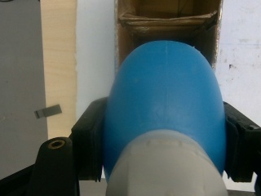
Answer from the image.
Now determine: the spot at (144, 98) or the spot at (19, 58), which is farther from the camera? Answer: The spot at (19, 58)
How far into the scene is the blue bottle seen at (164, 101), counting from the camera? Answer: Around 7 centimetres
Tell me the distance from the camera to the spot at (14, 98). Answer: Around 113 centimetres
What's the z-distance of the spot at (167, 111) from the camera? Answer: Around 7 centimetres
depth of the spot at (205, 48) Answer: Around 20 centimetres
